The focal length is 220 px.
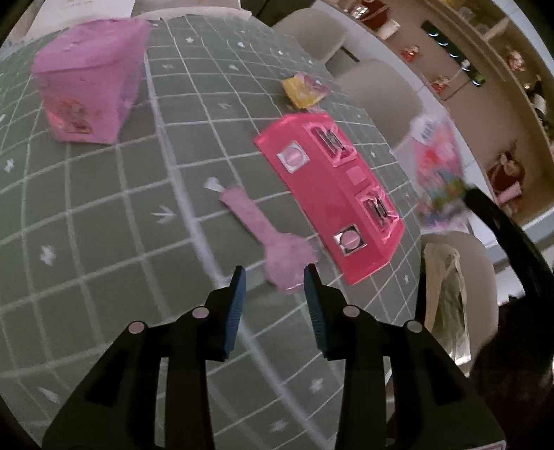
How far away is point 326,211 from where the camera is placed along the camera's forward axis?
0.197 meters

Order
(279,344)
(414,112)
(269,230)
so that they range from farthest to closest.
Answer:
1. (414,112)
2. (269,230)
3. (279,344)

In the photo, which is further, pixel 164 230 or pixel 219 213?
pixel 219 213

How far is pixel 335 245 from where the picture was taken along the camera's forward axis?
19.9 centimetres

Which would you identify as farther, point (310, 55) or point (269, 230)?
point (310, 55)

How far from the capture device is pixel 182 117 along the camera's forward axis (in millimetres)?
175

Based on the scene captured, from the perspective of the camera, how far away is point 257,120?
223 millimetres

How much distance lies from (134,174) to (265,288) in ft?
0.438

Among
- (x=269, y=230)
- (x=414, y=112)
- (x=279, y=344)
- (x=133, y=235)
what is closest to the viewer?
(x=133, y=235)

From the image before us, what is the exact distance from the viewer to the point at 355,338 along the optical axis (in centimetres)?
6.2

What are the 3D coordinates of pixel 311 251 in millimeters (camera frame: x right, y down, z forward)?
(31, 23, 192)

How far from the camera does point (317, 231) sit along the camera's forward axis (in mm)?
204

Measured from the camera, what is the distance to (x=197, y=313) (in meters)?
0.075

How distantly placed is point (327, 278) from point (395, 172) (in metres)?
0.298

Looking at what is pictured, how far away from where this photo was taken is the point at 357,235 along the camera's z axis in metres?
0.188

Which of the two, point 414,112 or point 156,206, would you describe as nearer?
point 156,206

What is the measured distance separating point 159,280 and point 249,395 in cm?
10.3

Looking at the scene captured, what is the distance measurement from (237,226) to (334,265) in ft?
0.327

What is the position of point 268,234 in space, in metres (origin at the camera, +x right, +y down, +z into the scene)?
(-0.007, 0.008, 0.176)

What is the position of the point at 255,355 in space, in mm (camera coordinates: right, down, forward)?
(-15, 93, 133)

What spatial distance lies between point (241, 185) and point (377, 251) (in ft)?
0.447

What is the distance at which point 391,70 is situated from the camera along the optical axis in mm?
636

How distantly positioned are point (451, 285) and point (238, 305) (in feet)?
1.059
